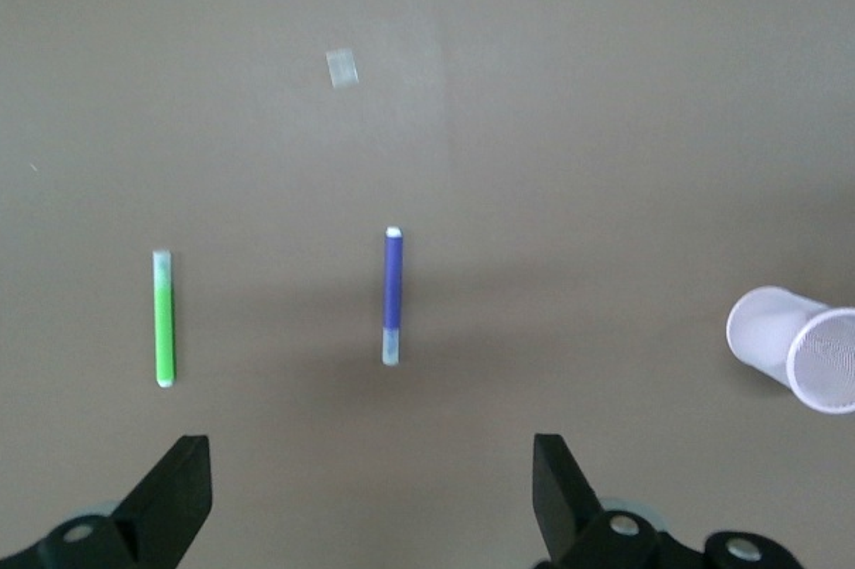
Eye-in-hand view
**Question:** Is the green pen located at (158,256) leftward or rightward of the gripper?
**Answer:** left

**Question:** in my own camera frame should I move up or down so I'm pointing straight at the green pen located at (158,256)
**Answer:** up

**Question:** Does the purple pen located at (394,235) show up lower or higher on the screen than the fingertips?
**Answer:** higher

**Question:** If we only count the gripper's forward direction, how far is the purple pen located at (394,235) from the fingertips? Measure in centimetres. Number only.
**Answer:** 35.7

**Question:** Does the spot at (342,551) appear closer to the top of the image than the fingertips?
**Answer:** no

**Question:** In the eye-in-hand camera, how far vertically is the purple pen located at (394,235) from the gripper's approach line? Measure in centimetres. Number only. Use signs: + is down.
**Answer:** -3.6

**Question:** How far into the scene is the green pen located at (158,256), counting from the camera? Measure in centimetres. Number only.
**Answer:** 51.8

